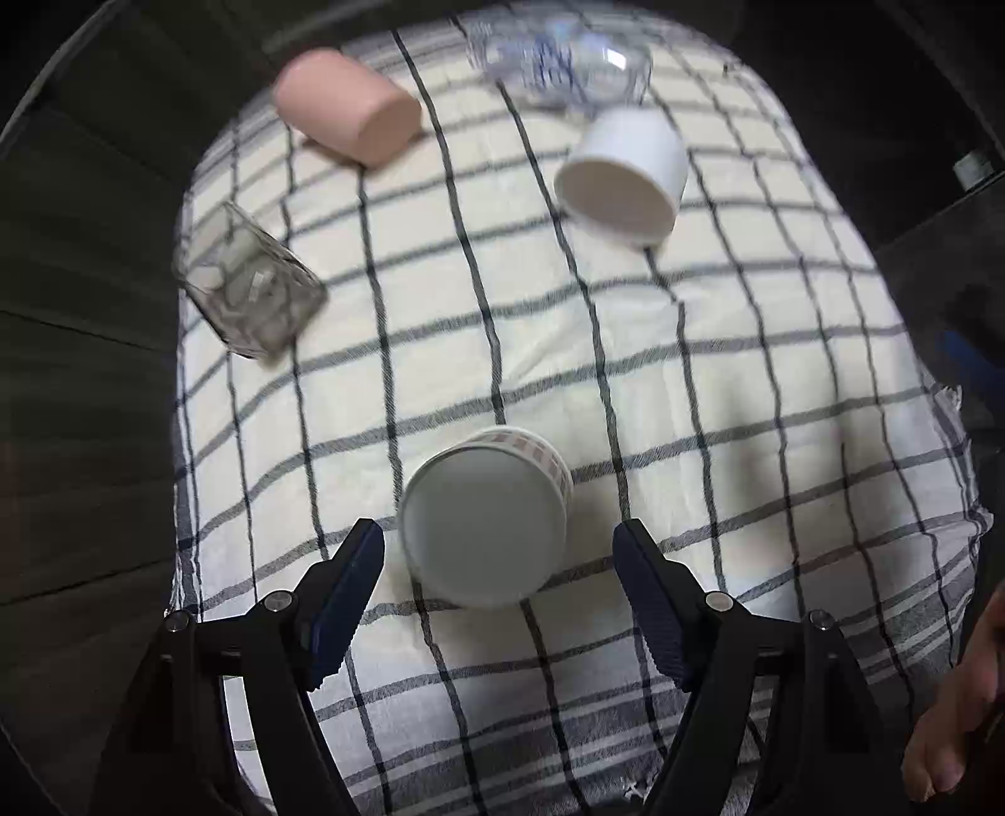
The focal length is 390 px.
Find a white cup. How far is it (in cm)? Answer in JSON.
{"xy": [483, 514], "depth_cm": 11.6}
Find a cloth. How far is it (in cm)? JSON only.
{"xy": [730, 386], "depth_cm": 19.8}
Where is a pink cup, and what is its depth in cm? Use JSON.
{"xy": [340, 114], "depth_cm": 17.1}
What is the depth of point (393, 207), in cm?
22.0
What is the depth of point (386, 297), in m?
0.22
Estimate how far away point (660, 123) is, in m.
0.15
